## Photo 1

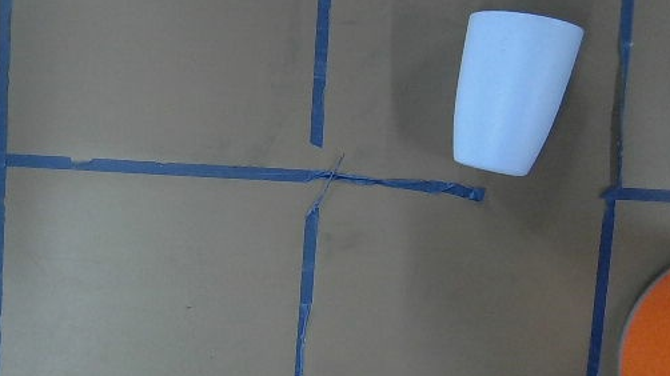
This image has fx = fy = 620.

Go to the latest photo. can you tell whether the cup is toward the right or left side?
right
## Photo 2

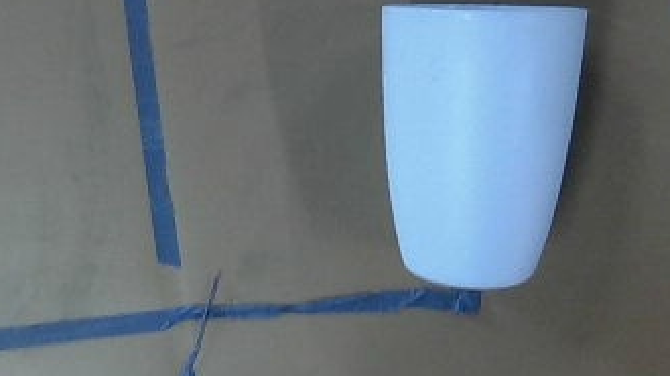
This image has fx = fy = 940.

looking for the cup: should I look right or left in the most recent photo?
right
